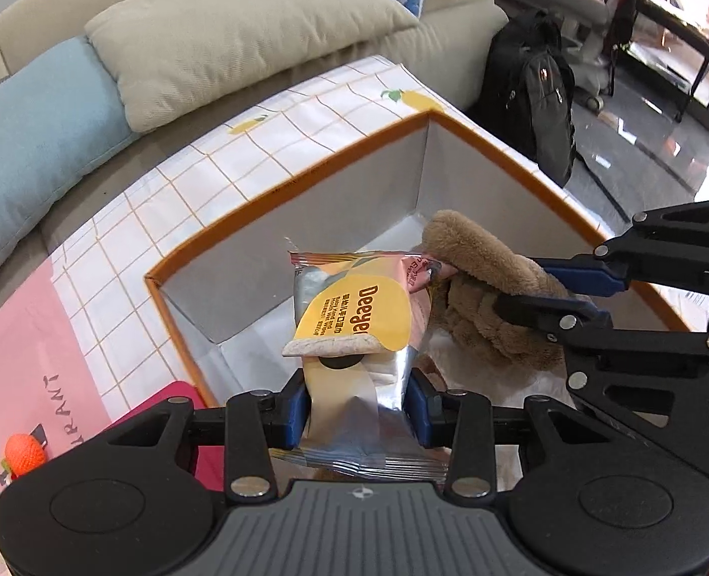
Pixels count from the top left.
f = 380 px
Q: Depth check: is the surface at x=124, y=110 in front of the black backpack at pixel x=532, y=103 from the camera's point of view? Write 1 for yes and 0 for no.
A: 1
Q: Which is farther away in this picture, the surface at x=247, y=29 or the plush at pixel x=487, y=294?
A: surface at x=247, y=29
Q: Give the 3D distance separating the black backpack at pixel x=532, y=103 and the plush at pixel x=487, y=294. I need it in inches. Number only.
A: 26.0
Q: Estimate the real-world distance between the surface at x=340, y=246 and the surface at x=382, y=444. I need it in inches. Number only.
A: 7.6
